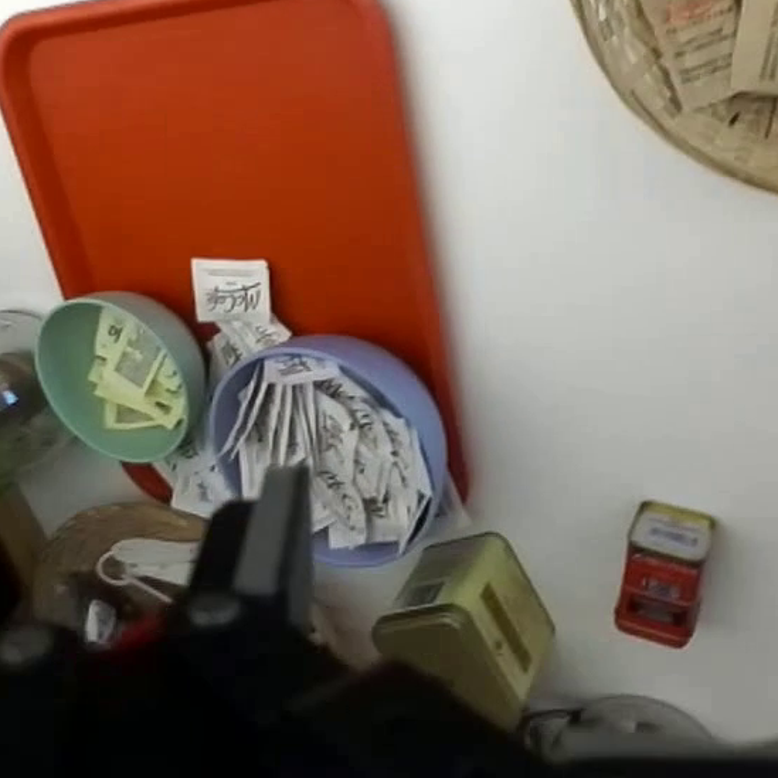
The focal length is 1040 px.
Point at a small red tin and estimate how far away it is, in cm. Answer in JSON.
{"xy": [663, 577], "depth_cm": 58.1}
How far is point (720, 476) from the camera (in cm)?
59.4
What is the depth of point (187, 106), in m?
0.624
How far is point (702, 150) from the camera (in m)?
0.439
